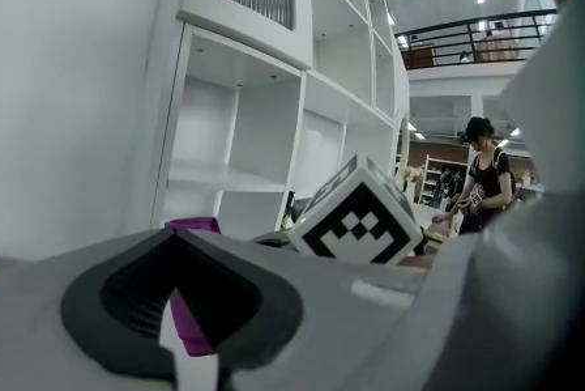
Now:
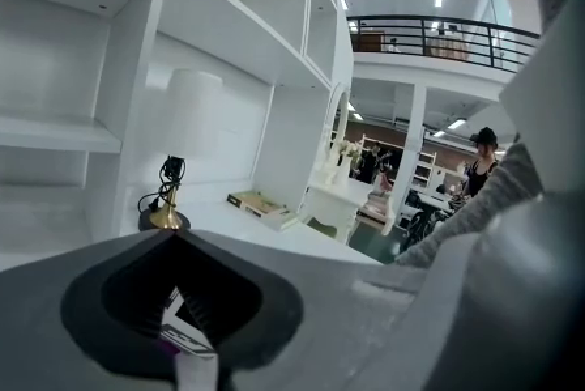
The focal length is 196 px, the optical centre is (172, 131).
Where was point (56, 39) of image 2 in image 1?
[202, 107]
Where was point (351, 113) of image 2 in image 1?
[413, 133]
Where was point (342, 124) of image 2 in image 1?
[405, 148]
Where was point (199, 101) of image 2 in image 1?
[310, 152]
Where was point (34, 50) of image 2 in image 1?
[187, 115]
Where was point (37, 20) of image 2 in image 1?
[188, 92]
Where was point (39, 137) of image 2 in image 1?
[248, 185]
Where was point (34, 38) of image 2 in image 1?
[187, 106]
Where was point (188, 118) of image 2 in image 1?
[304, 164]
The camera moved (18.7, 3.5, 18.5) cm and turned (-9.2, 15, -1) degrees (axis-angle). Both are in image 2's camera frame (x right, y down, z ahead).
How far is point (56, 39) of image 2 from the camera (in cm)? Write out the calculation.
In image 1: (202, 107)
Lens distortion: too large to triangulate
Depth by eye ≈ 36.1 cm
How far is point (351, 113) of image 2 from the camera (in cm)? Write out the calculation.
In image 1: (413, 133)
Lens distortion: too large to triangulate
Depth by eye ≈ 473.2 cm
